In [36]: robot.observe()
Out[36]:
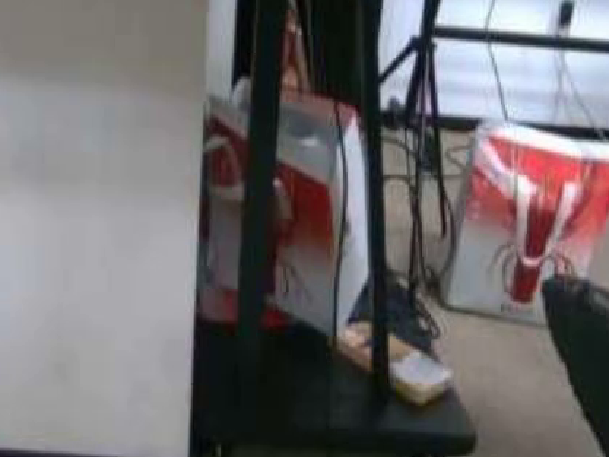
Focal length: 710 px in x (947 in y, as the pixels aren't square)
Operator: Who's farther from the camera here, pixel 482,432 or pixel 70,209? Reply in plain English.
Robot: Pixel 482,432 is further away.
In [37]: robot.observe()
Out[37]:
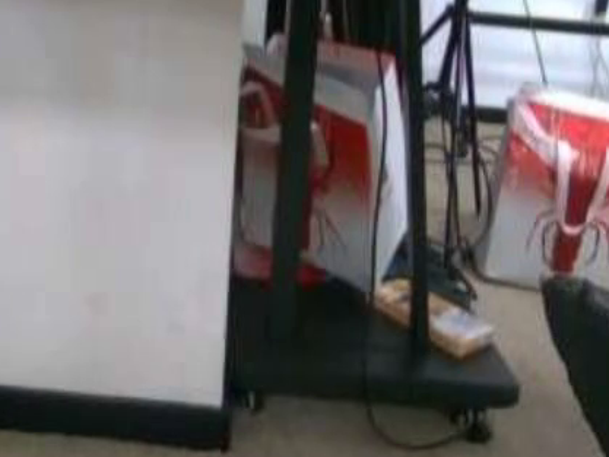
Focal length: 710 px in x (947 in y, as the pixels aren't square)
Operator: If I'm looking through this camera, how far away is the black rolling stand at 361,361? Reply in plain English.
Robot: Its depth is about 103.8cm.
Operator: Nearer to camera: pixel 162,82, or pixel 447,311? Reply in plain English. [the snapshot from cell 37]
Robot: Pixel 162,82 is in front.
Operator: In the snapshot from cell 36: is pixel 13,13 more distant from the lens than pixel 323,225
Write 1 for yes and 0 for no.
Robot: 0
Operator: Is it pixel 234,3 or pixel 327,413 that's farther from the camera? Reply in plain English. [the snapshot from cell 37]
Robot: That would be pixel 327,413.
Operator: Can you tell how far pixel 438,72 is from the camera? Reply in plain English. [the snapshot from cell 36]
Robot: 298.1cm.
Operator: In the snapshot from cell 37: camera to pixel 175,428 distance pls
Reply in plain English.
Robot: 92.7cm, roughly.
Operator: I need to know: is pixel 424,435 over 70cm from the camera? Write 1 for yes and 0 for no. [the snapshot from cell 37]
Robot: 1
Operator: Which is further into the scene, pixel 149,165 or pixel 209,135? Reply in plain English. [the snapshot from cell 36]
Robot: Pixel 209,135, I'd say.
